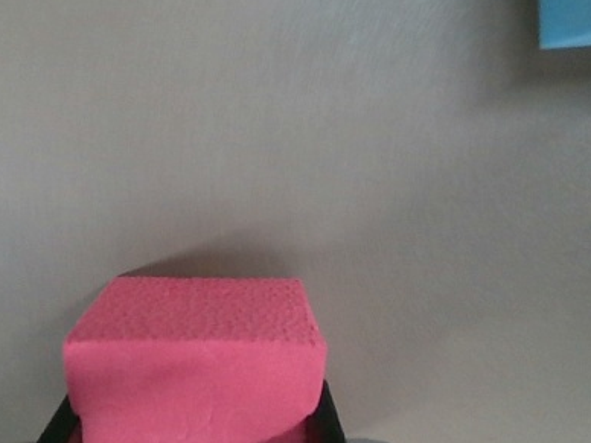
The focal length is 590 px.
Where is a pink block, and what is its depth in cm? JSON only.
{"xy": [195, 373], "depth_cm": 13.4}
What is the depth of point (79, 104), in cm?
18.5
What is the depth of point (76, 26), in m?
0.182
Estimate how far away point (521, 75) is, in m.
0.187
